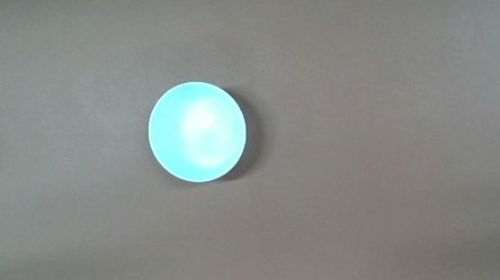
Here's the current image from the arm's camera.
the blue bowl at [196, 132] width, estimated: 124 mm
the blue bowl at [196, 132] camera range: 561 mm
